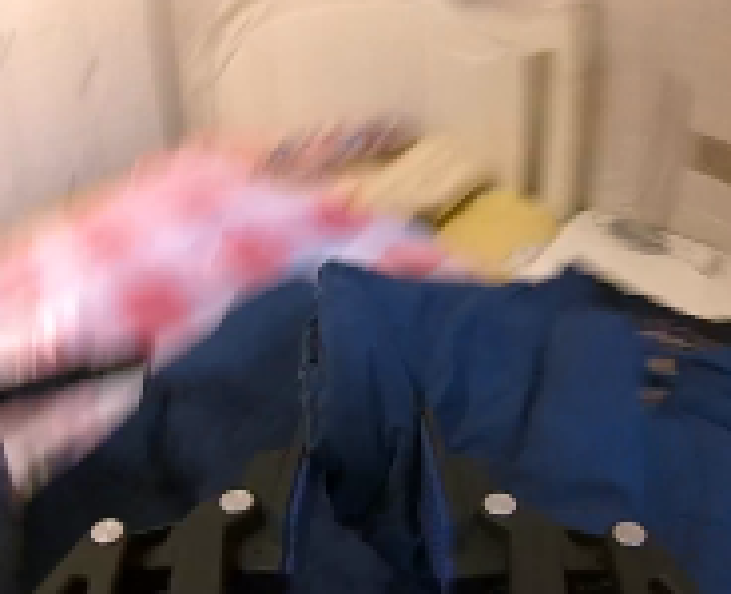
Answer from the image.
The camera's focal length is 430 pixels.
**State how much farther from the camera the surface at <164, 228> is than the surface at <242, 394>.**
170 millimeters

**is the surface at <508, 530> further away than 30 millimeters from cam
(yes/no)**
yes

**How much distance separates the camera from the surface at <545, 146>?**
903 millimeters

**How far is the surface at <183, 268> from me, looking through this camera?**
374 millimeters

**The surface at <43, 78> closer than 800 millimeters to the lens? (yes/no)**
no

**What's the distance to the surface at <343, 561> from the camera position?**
149 millimeters

